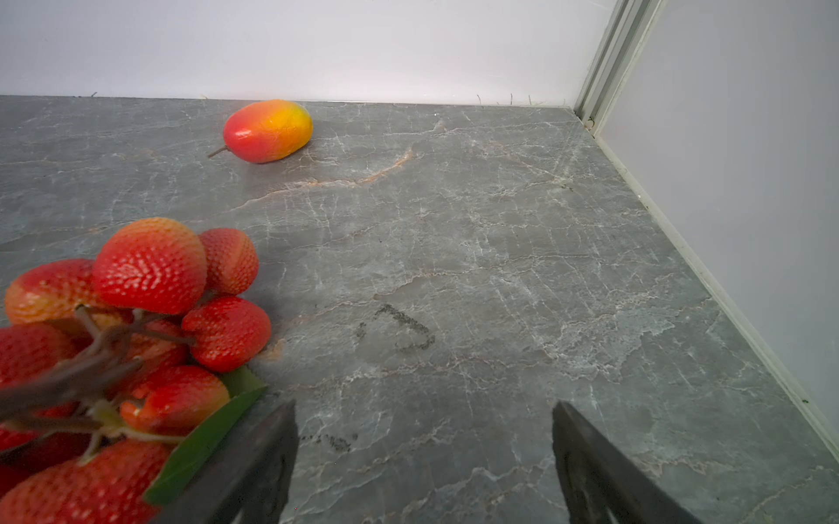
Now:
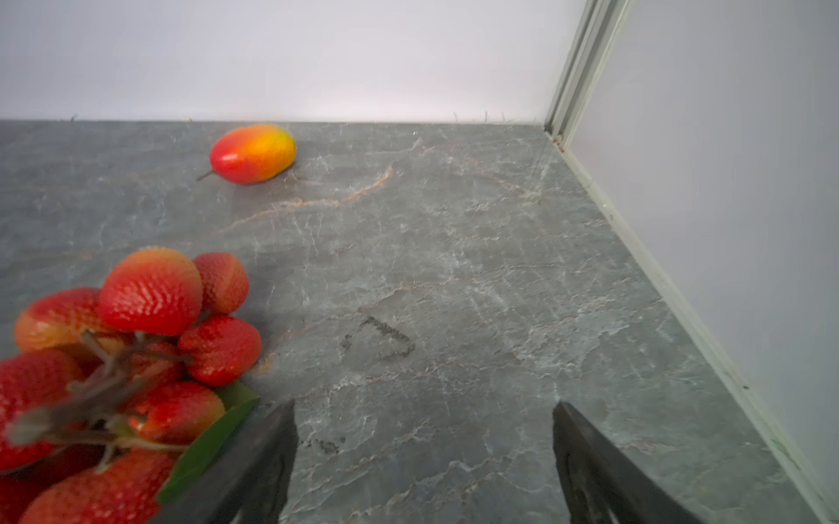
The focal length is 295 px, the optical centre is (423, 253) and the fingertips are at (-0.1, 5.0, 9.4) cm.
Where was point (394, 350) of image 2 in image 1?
[412, 342]
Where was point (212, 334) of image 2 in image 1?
[217, 315]
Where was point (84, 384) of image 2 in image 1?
[67, 364]
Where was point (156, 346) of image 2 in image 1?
[158, 325]
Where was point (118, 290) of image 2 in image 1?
[113, 261]
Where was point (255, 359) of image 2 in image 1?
[263, 344]
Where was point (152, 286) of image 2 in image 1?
[150, 258]
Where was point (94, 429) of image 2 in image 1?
[81, 414]
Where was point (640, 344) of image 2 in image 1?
[688, 347]
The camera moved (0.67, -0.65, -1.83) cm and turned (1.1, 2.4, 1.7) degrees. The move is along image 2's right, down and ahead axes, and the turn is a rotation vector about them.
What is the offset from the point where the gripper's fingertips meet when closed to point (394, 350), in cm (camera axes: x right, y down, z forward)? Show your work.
Match in image 1: (412, 342)
Lens distortion: small
Corrected for the turn = (412, 342) rotated by (-1.1, -2.4, -1.7) degrees = (402, 349)
Parallax in x = 402 - 394 = 8 px, too small to triangulate
Estimated depth ≈ 19.9 cm
Right of the camera ≈ -2.0 cm
Down from the camera ≈ 6.2 cm
From the fingertips = (right, down, depth) - fingertips = (-2.0, 6.2, 19.9) - (-0.1, 5.0, 9.4) = (-1.9, 1.2, 10.5) cm
Would closing now pinch that exact spot? no
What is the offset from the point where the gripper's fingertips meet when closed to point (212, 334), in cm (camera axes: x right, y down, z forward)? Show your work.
Match in image 1: (217, 315)
Lens distortion: small
Corrected for the turn = (217, 315) rotated by (-1.1, -2.4, -1.7) degrees = (199, 329)
Parallax in x = 199 - 212 = -13 px
Pixels from centre = 199 - 423 = -224 px
Depth = (focal length * move right - pixels from centre * move ahead) / parallax = (295 * 0.67 - (-224) * (-1.83)) / (-13) = (197.65 - 409.92) / (-13) = -212.27 / (-13) = 16.3 cm
Right of the camera ≈ -11.8 cm
Down from the camera ≈ 4.2 cm
From the fingertips = (right, down, depth) - fingertips = (-11.8, 4.2, 16.3) - (-0.1, 5.0, 9.4) = (-11.7, -0.8, 6.9) cm
Would closing now pinch that exact spot? no
